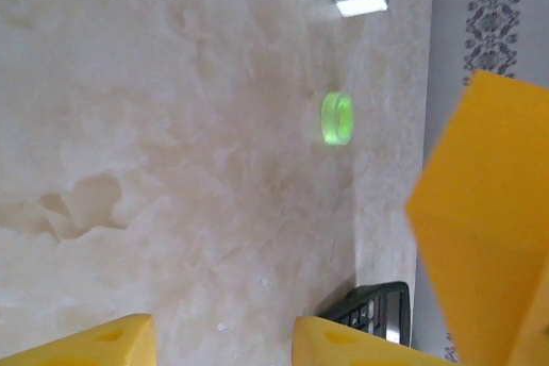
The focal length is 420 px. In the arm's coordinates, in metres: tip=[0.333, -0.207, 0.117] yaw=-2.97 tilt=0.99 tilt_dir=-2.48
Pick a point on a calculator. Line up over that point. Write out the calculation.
Calculator: pixel (375, 310)
Spot straight below the gripper: (1, 265)
Error right in the image ≈ 0.348 m
Error up in the image ≈ -0.107 m
Image right, in the arm's axes = (cos(yaw), sin(yaw)) = (cos(-2.97), sin(-2.97)) = (-0.985, -0.171)
Image up, in the arm's axes = (-sin(yaw), cos(yaw)) = (0.171, -0.985)
Move = error right * image right + error up * image up = 0.348 * (-0.985, -0.171) + (-0.107) * (0.171, -0.985) = (-0.361, 0.046) m
New position = tip + move = (0.333, -0.207) + (-0.361, 0.046) = (-0.028, -0.161) m
Length of the move = sqrt((-0.361)^2 + 0.046^2) = 0.364 m
Lined up before moving (within 0.02 m)? 0.364 >= 0.02, so no
